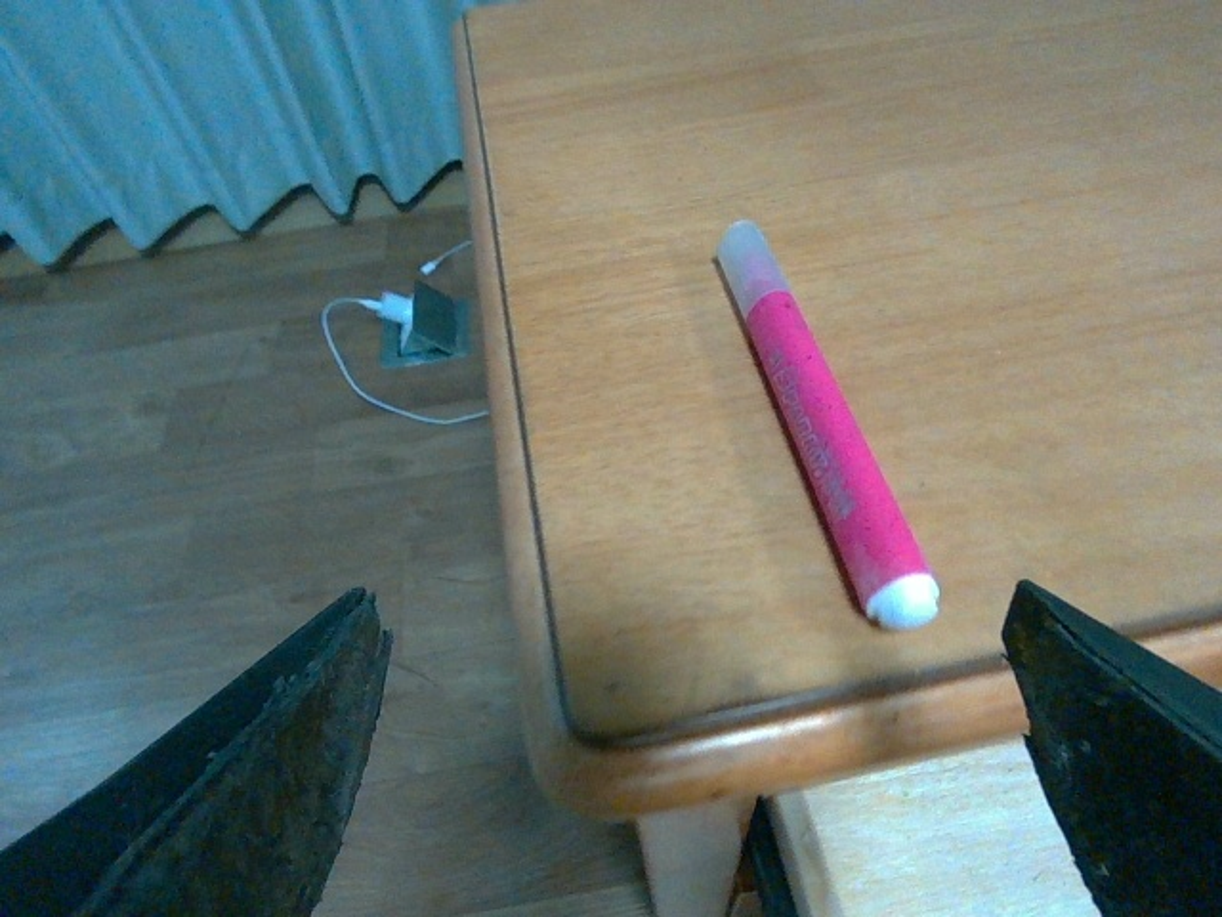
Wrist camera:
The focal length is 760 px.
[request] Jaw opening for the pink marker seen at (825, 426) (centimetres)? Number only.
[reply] 1.6
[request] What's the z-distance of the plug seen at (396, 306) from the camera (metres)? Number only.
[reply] 1.014
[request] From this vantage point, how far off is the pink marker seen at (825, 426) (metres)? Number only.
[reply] 0.182
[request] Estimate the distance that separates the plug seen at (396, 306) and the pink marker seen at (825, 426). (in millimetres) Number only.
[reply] 921
